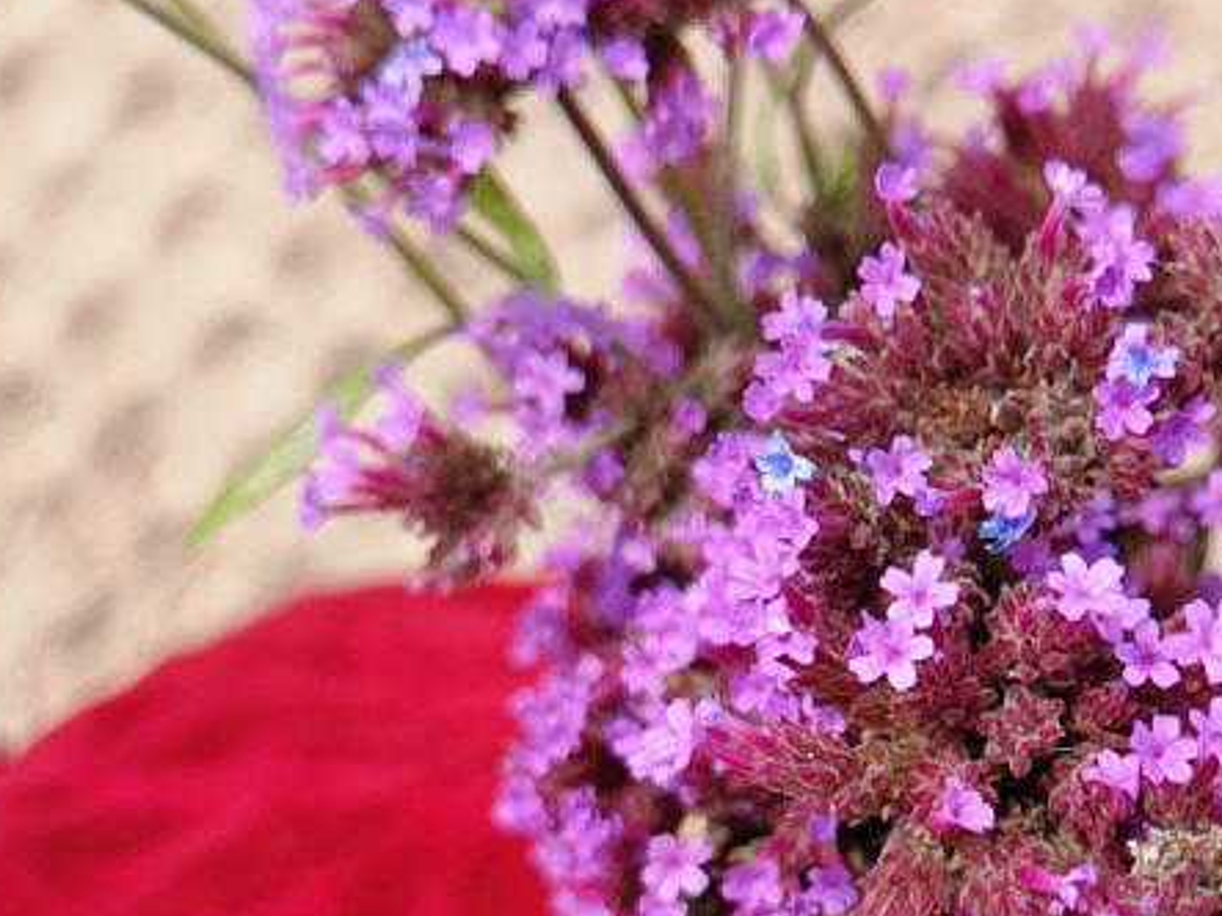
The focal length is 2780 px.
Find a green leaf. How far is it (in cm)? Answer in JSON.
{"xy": [299, 440], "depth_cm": 24.2}
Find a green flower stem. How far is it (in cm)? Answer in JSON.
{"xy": [216, 53], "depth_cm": 23.4}
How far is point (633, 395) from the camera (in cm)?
22.0
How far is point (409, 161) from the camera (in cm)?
20.8
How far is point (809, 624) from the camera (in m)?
0.194
